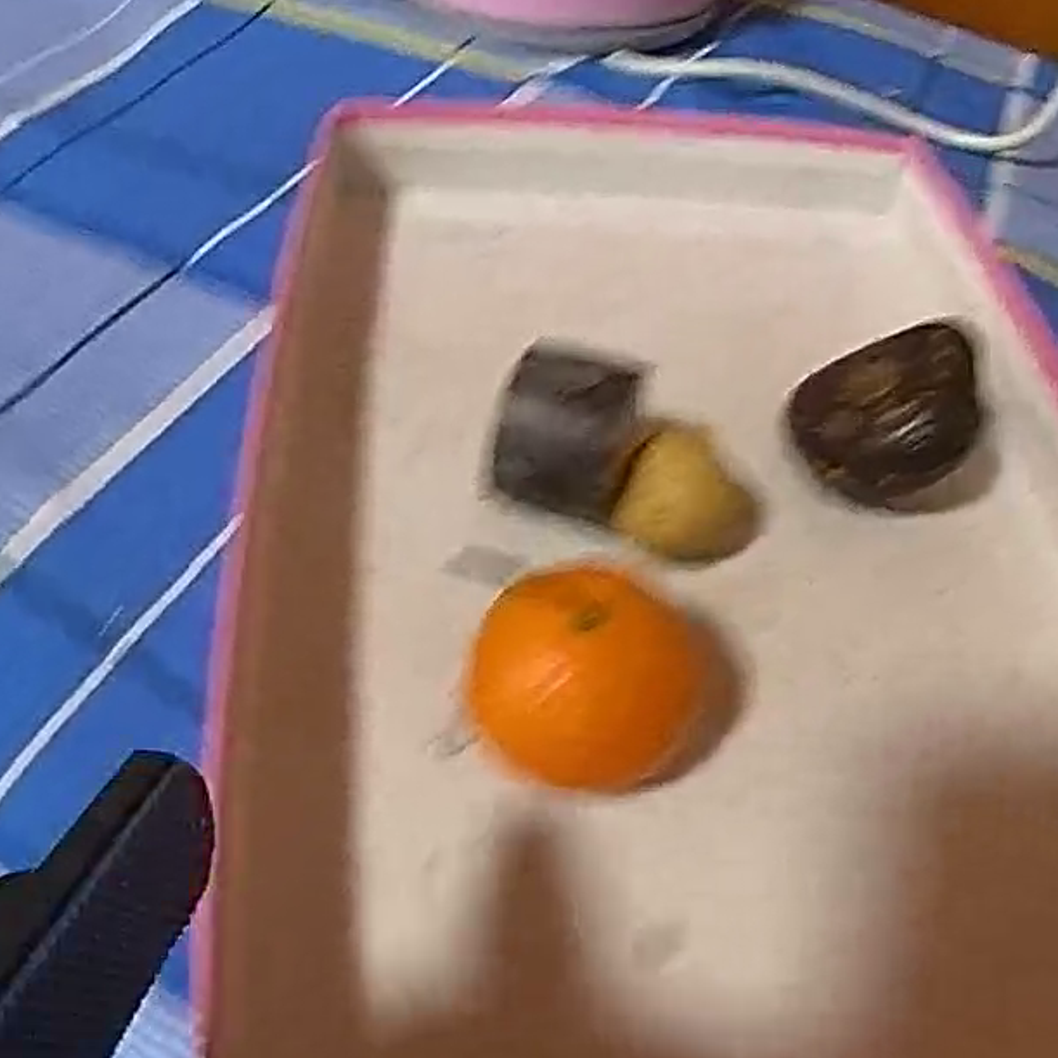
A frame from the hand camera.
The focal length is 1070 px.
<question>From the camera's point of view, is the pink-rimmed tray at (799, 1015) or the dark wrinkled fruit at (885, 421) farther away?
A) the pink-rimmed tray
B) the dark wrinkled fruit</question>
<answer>B)</answer>
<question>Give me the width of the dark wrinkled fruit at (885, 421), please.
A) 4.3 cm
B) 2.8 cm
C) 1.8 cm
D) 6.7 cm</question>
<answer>A)</answer>
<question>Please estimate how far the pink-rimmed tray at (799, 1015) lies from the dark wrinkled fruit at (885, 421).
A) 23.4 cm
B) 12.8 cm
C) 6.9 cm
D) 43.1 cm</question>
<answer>B)</answer>
